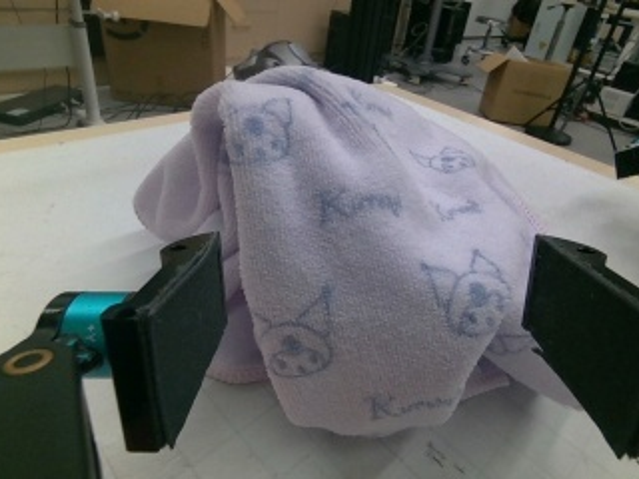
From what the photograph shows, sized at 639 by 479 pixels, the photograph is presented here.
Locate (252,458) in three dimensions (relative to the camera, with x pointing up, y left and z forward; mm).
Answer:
(-78, 24, 155)

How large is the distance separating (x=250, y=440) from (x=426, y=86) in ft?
10.830

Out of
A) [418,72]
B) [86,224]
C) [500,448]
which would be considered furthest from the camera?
[418,72]

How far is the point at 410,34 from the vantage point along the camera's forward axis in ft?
11.783

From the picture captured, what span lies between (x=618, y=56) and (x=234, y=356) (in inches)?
145.50

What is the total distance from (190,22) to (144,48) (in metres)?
0.277

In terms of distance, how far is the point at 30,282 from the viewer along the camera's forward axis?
0.705 ft

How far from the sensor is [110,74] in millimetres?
2140

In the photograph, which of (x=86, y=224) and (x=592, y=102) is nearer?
(x=86, y=224)

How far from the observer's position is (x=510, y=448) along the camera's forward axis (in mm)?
168

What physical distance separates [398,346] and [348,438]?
0.214 feet

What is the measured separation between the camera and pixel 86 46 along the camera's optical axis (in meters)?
1.687

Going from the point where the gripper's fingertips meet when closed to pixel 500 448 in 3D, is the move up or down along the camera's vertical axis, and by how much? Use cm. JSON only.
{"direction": "down", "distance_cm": 7.5}

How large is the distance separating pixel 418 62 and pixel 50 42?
8.620 ft

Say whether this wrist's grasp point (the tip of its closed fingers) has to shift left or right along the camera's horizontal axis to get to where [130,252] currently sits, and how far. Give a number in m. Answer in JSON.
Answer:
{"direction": "left", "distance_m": 0.117}

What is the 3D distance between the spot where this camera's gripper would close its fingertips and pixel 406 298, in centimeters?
1.5

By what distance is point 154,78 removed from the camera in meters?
2.154

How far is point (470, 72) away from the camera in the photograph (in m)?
3.531

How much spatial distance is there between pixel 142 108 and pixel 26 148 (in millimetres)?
2012

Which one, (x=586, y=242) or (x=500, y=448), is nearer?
(x=500, y=448)

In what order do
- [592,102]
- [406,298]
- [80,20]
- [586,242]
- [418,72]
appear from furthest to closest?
[418,72], [592,102], [80,20], [586,242], [406,298]

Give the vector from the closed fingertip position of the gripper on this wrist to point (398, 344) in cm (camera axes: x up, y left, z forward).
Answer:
(-2.2, -0.8, 0.6)

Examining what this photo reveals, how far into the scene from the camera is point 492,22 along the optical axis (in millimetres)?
3996

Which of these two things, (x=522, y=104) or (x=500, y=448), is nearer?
(x=500, y=448)

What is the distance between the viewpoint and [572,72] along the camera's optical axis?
2.453 metres

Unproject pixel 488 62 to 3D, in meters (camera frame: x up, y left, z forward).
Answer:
(1.090, -1.041, 2.628)

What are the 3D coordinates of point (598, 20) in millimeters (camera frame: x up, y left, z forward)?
(1381, -1758, 2656)
